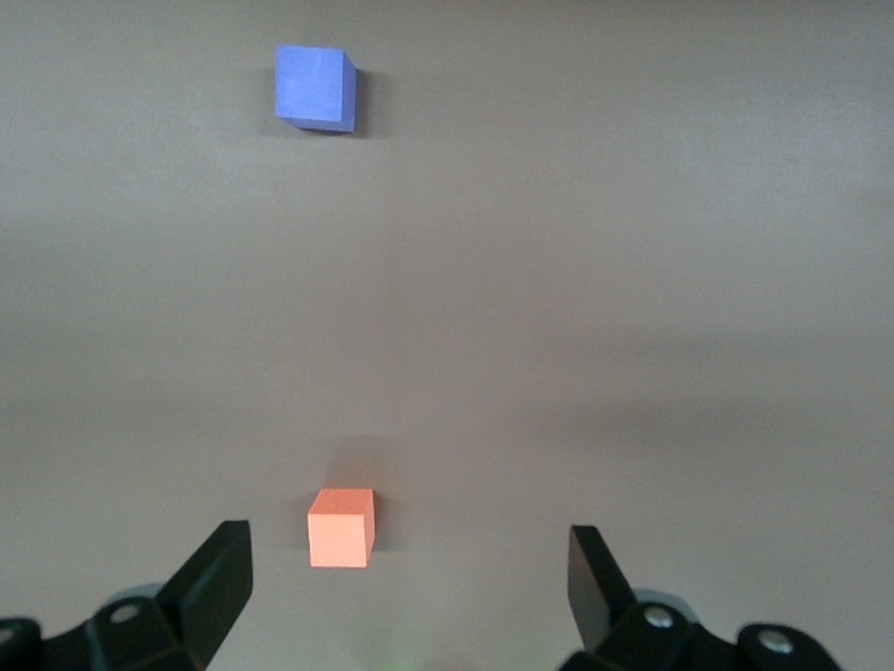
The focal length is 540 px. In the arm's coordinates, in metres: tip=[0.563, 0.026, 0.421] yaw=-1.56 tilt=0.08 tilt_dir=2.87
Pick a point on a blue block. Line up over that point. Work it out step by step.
Blue block: pixel (314, 76)
Spot straight below the gripper: (445, 317)
Offset right in the picture: about -0.111 m
Offset up in the picture: about 0.228 m
Picture right, in the arm's axes = (cos(yaw), sin(yaw)) = (cos(-1.56), sin(-1.56)) = (0.011, -1.000)
Picture up, in the arm's axes = (-sin(yaw), cos(yaw)) = (1.000, 0.011)
Move = offset right * picture right + offset up * picture up = -0.111 * (0.011, -1.000) + 0.228 * (1.000, 0.011) = (0.227, 0.114) m
New position = tip + move = (0.563, 0.026) + (0.227, 0.114) = (0.790, 0.140) m
Length of the move = sqrt(0.227^2 + 0.114^2) = 0.254 m
Lined up before the move (within 0.02 m)? 0.254 >= 0.02, so no
